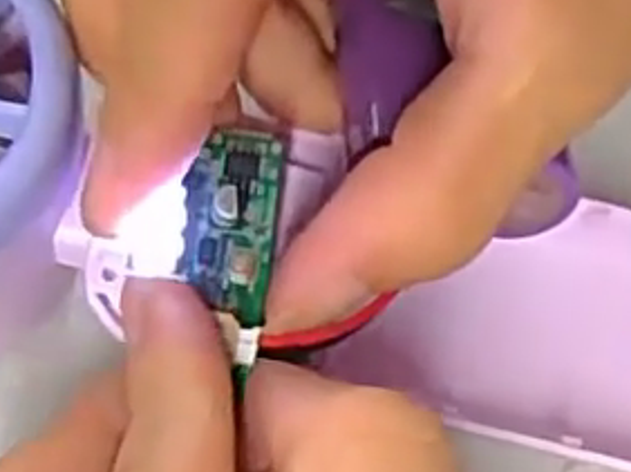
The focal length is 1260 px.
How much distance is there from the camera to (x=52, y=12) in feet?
0.582

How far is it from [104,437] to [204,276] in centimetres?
2.7

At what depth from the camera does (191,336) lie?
16.3cm

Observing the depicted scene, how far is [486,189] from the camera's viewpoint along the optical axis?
16.9 cm

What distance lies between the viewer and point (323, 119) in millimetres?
205

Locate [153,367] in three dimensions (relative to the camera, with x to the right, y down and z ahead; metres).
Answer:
(-0.020, 0.017, 0.159)

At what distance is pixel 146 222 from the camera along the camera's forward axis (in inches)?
6.49

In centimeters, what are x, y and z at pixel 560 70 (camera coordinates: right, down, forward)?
(3.3, -2.2, 16.9)

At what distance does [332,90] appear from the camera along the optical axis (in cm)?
20.4

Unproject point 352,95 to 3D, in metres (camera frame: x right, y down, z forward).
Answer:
(0.006, -0.023, 0.204)

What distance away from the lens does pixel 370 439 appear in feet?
0.481

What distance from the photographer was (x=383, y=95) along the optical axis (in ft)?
0.667

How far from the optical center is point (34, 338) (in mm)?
212
